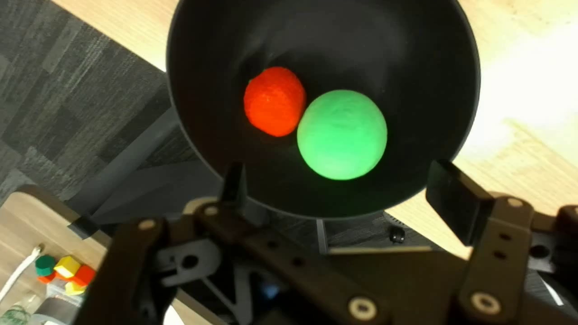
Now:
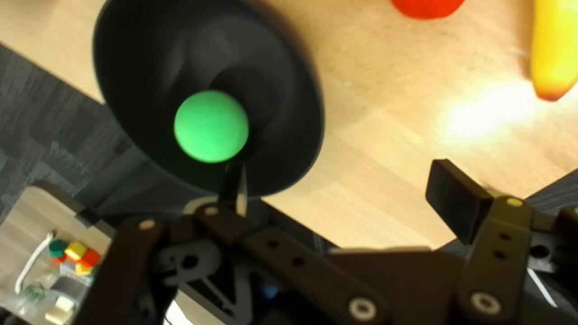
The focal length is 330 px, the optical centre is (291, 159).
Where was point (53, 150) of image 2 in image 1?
[29, 157]
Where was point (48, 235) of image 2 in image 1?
[35, 250]
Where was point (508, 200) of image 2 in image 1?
on the gripper
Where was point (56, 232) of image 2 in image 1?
[44, 246]
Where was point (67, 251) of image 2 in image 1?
[56, 268]
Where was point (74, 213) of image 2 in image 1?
[67, 222]
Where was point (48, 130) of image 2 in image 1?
[24, 135]
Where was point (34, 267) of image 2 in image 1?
[14, 289]
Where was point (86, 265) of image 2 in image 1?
[79, 283]
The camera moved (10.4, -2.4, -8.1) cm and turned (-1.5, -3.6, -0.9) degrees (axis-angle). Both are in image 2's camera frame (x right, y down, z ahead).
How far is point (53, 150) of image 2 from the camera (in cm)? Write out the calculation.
In image 1: (29, 157)
Lens distortion: small
With the camera's turn undone = (29, 157) rotated by (1.5, 3.6, 0.9) degrees = (61, 145)
Parallax in x = 61 − 53 = 8 px, too small to triangulate
Depth ≈ 174.3 cm
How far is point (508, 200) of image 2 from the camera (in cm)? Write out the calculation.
In image 1: it moves with the camera, so can't triangulate
Depth ≈ 11.9 cm
